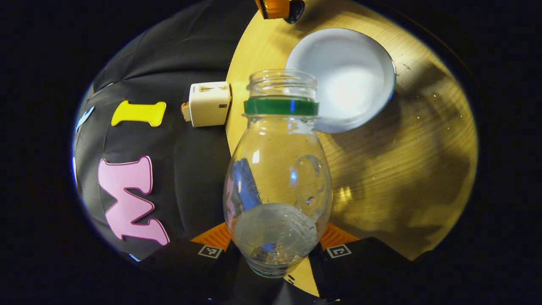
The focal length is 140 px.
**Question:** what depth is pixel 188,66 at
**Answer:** 38.8 centimeters.

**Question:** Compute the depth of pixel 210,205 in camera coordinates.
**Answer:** 38.5 centimeters.

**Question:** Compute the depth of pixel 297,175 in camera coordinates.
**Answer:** 6.6 centimeters.

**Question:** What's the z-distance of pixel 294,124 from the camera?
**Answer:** 6.6 centimeters.

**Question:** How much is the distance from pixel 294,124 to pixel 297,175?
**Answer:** 2.9 centimeters.

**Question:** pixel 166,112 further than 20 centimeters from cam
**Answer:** Yes.

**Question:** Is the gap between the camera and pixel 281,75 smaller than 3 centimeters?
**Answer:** No.

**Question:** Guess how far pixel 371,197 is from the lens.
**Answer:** 10.4 centimeters.

